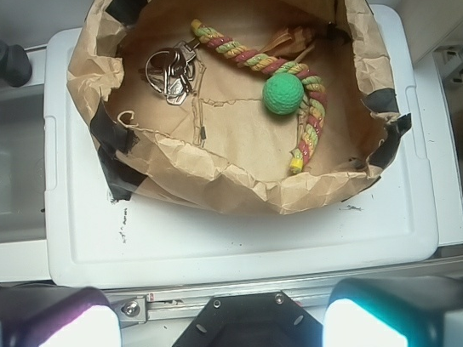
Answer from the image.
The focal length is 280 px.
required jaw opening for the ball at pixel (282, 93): 0.044 m.
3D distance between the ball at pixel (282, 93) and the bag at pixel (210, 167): 0.145 m.
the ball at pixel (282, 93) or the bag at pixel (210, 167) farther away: The ball.
